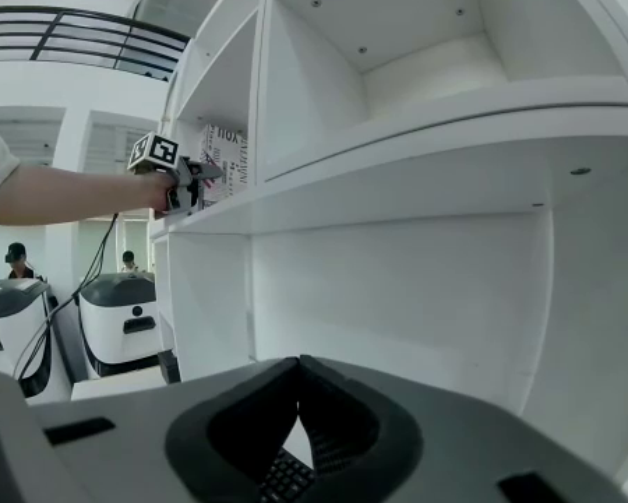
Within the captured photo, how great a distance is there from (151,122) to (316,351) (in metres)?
2.131

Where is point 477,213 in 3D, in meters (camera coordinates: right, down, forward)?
(0.229, -0.054, 0.253)

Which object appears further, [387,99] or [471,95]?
[387,99]

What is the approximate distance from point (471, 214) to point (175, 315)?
0.641 meters

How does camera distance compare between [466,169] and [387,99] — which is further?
[387,99]

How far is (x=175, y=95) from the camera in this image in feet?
1.477

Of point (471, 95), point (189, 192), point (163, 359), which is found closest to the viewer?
point (471, 95)

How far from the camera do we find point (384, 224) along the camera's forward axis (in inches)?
13.95

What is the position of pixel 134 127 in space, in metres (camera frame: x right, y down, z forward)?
(-1.607, -1.143, 1.374)

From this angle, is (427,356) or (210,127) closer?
(427,356)

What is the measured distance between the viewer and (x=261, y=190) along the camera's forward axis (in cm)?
18.8

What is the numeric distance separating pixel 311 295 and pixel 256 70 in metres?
0.420

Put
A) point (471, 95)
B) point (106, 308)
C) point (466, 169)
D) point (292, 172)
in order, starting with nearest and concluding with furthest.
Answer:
point (471, 95)
point (466, 169)
point (292, 172)
point (106, 308)

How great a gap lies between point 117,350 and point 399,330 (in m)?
1.181

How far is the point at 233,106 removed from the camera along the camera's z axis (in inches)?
17.66

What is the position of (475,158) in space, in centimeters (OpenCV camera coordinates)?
(8.8, -5.1, 9.5)

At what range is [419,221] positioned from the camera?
315 millimetres

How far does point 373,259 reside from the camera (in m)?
0.370

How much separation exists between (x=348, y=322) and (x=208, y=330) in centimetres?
38.7

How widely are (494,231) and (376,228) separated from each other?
0.186 meters

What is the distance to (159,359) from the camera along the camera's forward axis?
1.757 feet

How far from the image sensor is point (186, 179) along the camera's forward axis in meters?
0.362

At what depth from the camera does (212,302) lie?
1.761 feet
